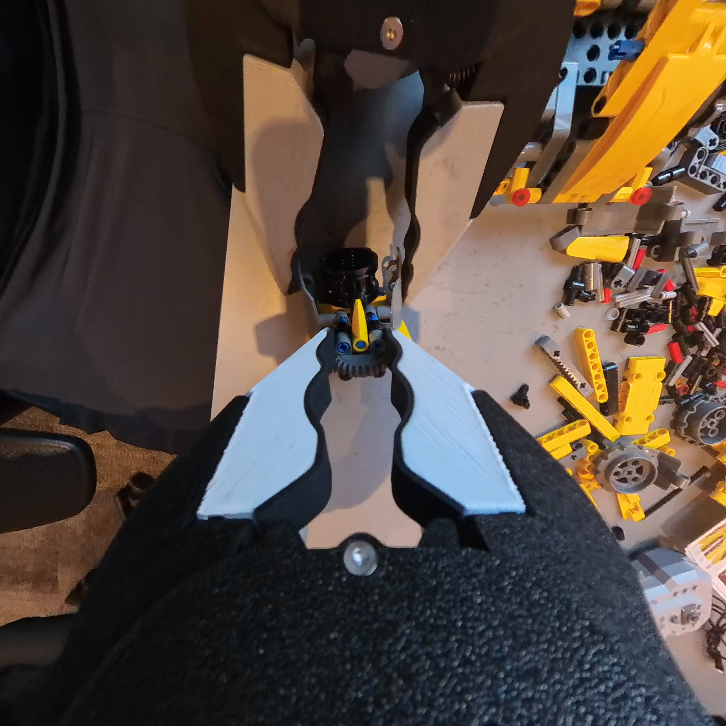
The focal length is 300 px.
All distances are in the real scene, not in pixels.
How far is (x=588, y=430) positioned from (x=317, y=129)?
0.24m

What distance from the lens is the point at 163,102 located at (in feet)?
0.73

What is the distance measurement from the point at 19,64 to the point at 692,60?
33.5 cm

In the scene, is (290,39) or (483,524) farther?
(290,39)

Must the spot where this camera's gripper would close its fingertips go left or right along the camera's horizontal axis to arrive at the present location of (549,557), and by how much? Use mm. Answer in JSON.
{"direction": "right", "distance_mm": 34}

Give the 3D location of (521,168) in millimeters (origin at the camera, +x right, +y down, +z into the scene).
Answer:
(78, -96, 150)

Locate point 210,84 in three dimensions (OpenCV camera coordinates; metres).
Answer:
(-0.044, -0.080, 0.087)

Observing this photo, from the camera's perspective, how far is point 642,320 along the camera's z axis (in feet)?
0.65

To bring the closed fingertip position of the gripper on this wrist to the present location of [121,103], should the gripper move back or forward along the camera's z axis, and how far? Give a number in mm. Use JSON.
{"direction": "forward", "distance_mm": 65}

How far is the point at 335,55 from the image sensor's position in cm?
8.4

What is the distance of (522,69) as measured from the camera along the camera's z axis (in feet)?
0.29

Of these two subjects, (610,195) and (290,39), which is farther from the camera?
(610,195)

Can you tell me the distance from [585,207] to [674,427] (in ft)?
0.59

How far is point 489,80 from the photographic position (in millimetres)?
89

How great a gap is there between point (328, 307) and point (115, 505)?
1160mm

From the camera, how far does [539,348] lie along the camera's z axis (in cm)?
20.3

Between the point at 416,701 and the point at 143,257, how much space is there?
0.980ft

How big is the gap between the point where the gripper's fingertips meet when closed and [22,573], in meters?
1.50

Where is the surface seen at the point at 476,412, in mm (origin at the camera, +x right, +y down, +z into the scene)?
(33, 14, 88)

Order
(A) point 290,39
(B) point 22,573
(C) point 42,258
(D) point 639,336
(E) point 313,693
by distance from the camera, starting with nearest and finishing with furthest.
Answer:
(E) point 313,693, (A) point 290,39, (D) point 639,336, (C) point 42,258, (B) point 22,573

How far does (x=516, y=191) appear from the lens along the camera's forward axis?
0.493 ft

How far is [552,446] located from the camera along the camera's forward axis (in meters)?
0.21

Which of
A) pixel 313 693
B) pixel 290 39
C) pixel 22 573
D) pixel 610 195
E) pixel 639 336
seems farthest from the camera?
pixel 22 573

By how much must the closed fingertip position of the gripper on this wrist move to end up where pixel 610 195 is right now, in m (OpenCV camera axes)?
(0.127, -0.072, 0.003)

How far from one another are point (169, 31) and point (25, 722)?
91.8cm

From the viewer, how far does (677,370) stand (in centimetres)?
21.3

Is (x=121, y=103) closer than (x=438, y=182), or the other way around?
(x=438, y=182)
